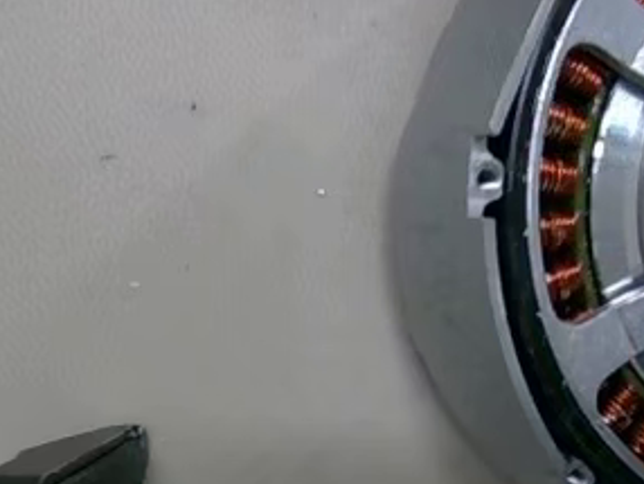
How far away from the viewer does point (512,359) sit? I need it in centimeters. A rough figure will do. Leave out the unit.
9
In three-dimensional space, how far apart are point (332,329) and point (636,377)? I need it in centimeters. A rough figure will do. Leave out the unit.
4
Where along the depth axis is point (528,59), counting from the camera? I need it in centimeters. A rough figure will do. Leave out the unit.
9
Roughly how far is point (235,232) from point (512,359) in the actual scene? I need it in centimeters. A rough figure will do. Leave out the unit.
3
